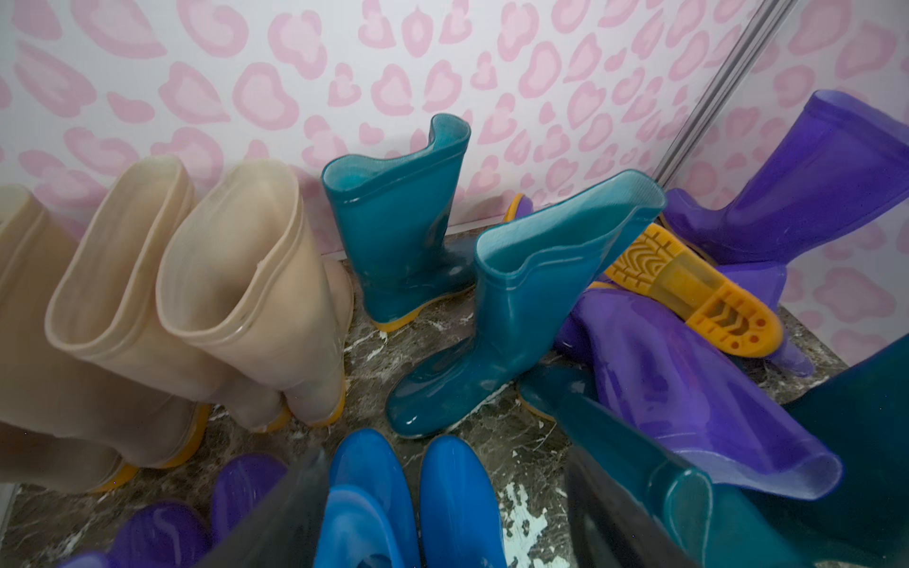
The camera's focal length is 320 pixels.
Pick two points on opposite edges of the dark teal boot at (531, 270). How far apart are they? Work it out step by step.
Actual size ≈ 33.3 cm
Endpoints: (399, 434), (604, 181)
Size in pixels = √((604 - 399)² + (434 - 181)²) = 326 px
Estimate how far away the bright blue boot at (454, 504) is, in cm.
33.2
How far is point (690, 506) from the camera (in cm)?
18.0
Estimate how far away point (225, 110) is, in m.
0.383
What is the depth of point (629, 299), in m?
0.413
